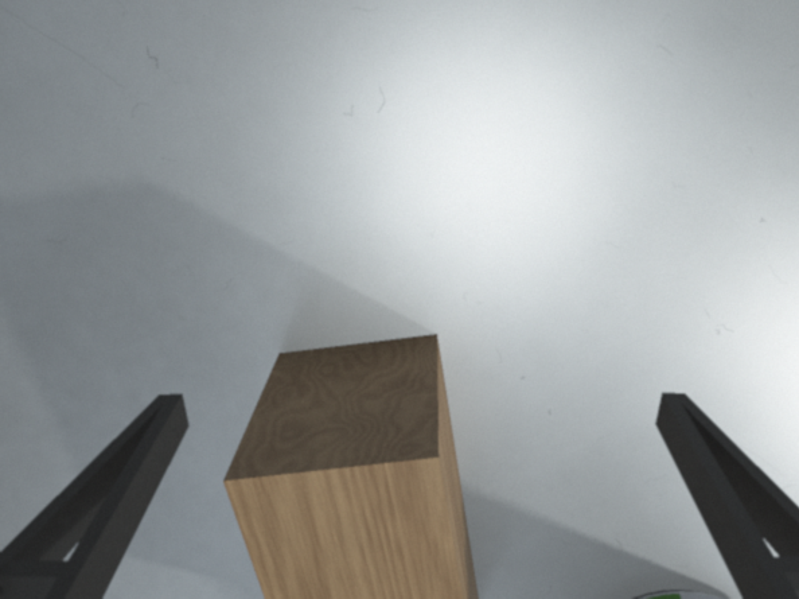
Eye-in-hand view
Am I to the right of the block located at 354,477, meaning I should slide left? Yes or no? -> Yes
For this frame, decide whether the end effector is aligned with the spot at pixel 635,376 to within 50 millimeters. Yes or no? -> No
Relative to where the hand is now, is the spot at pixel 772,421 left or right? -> Right
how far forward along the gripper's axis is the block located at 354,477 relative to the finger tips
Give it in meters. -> 0.044 meters
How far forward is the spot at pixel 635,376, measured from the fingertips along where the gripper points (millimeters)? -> 101 millimeters
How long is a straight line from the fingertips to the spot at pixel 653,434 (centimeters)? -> 15.7 centimeters
